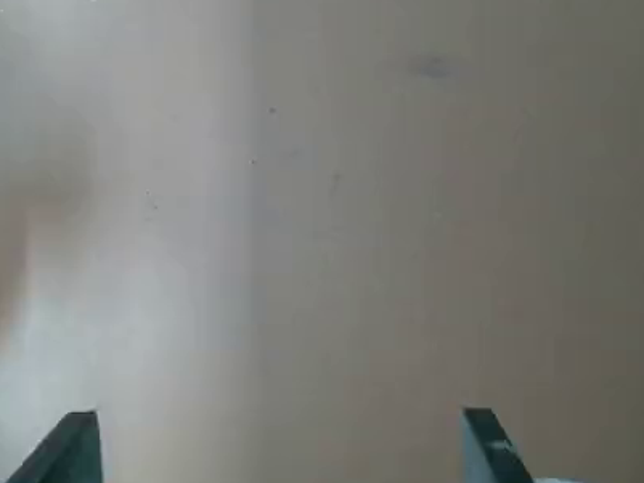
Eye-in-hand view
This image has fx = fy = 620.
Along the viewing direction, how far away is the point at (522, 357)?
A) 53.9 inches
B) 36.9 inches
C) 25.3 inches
C

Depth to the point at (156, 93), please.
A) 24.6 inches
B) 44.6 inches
A

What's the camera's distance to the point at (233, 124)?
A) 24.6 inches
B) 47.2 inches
A

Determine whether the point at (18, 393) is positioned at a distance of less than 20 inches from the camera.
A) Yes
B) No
B

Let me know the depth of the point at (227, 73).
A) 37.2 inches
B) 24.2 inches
B

